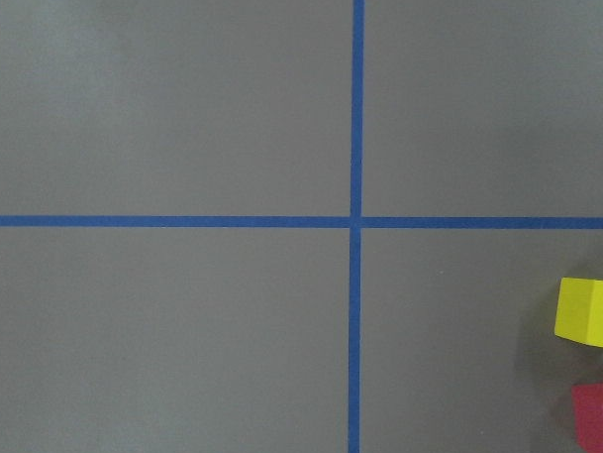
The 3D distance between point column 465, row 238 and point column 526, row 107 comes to 126 mm.
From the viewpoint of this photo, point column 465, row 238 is 402 mm away.
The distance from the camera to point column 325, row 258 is 410 mm.
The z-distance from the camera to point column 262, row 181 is 417 mm.
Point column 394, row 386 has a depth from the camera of 401 mm.
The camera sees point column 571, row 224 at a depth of 396 mm.
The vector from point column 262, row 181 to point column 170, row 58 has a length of 144 mm.
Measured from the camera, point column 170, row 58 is 427 mm away.
